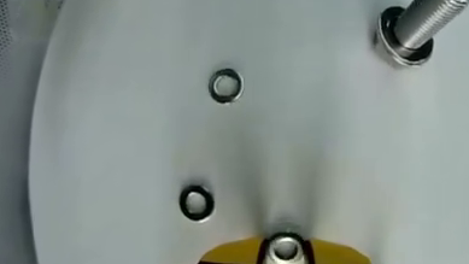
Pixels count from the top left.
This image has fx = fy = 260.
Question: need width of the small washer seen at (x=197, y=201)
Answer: That'd be about 1.8 cm.

